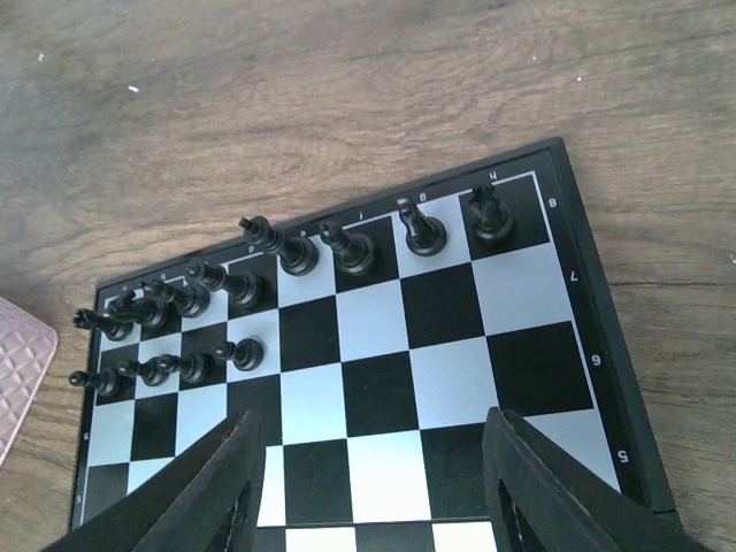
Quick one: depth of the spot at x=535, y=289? The camera is 17.2cm from the spot at x=535, y=289.
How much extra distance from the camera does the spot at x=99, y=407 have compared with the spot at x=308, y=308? Roughly 3.9cm.
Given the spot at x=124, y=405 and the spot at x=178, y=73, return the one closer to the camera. That would be the spot at x=124, y=405.
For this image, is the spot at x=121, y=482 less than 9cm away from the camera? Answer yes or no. no
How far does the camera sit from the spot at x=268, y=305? 22.2cm from the camera.
